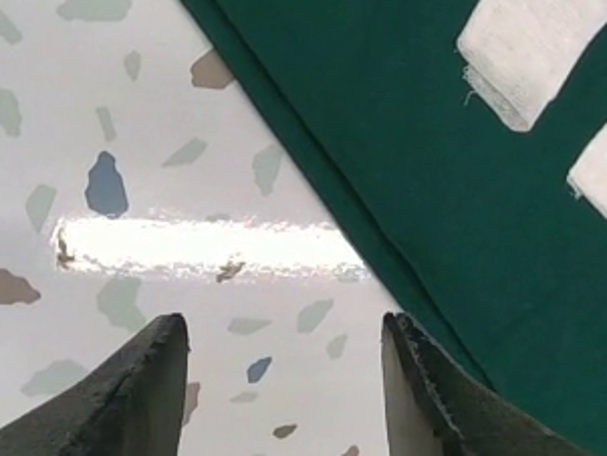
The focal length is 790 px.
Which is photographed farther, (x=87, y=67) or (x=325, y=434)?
(x=325, y=434)

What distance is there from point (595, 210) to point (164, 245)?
6.72 inches

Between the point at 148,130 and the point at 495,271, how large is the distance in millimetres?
142

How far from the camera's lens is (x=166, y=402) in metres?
0.124

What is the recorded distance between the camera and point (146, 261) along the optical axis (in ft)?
0.843

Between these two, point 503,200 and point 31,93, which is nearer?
point 31,93

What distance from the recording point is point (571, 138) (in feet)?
0.975

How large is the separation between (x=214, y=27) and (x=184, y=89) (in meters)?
0.022

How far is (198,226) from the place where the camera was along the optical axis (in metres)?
0.260

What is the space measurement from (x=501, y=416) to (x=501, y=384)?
0.758 ft

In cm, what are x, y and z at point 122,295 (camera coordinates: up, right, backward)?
(-2.2, -5.9, -25.8)

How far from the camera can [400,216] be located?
0.281 m

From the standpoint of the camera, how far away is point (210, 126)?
0.827ft

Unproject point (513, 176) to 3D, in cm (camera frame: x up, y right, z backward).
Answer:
(1.9, 7.9, -29.3)

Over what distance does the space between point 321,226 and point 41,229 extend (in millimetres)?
92

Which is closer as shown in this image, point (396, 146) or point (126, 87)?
point (126, 87)

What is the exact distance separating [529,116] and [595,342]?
10.6 centimetres

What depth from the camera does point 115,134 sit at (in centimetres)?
24.3

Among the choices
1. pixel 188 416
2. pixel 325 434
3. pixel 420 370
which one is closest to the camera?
pixel 420 370

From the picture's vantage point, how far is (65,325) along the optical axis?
0.254 meters

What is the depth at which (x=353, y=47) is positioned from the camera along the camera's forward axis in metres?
0.258

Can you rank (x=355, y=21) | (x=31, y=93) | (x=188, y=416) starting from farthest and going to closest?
(x=188, y=416)
(x=355, y=21)
(x=31, y=93)

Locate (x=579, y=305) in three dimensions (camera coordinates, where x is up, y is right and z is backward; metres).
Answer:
(-0.032, 0.113, -0.320)
